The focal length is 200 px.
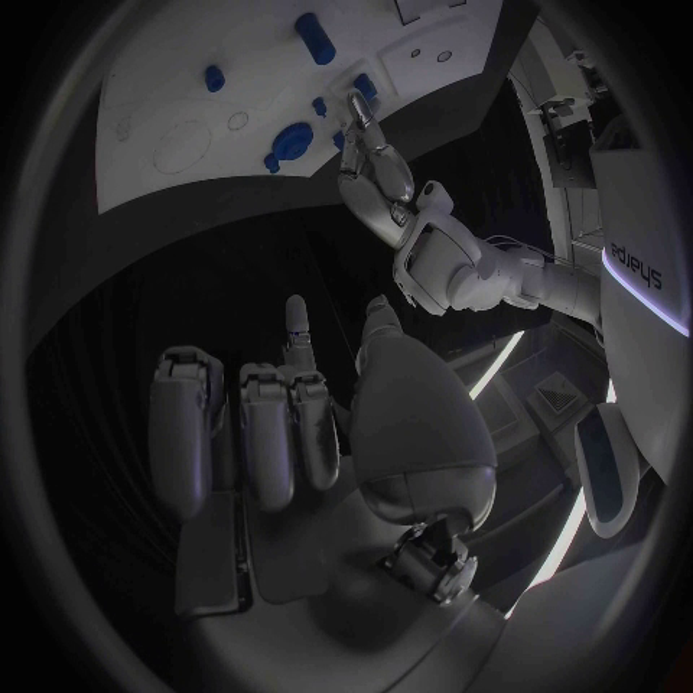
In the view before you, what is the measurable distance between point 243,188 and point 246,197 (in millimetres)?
35

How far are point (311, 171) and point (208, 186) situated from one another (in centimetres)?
22.4

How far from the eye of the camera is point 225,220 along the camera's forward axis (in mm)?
324

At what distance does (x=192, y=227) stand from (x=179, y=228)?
30 mm

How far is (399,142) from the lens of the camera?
38.4 centimetres

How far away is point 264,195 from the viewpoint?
0.336 m

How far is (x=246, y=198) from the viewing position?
0.988 feet

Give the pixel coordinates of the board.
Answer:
(160, 109)

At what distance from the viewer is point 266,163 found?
0.225 meters

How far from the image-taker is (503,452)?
1607 millimetres

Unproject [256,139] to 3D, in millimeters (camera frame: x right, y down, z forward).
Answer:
(-108, -208, 175)

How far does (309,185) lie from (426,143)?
0.390 meters

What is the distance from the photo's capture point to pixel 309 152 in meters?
0.273

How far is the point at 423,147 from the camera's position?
0.471 metres

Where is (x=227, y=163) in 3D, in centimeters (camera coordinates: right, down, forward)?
(-15.0, -19.0, 18.2)
